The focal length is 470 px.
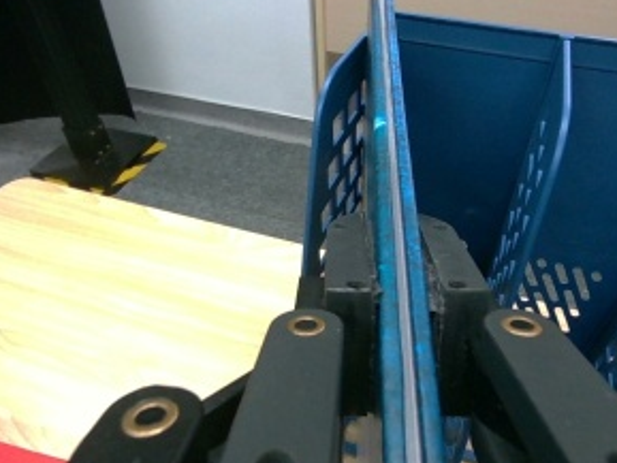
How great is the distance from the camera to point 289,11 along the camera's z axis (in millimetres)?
1375

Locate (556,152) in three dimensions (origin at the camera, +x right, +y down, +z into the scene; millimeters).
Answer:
(81, -26, 145)

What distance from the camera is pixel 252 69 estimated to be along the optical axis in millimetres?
1563

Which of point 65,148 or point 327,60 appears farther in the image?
point 65,148

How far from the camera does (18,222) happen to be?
0.536 metres

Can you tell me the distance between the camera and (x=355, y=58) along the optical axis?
0.618ft

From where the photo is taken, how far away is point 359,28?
1353 mm

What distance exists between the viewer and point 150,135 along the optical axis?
5.688ft

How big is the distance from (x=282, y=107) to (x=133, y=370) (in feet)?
4.417

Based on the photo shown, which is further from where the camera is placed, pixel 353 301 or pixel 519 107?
pixel 519 107

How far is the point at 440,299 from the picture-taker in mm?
75

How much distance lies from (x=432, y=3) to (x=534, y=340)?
1.355 m

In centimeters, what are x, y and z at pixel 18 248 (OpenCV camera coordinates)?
(-30.2, 1.8, 50.7)

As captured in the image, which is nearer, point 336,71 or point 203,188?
point 336,71

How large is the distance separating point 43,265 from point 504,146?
453 millimetres

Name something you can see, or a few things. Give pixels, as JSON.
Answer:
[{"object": "blue book", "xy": [396, 180]}]

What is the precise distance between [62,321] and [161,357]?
10.6cm

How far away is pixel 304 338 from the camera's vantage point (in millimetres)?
66
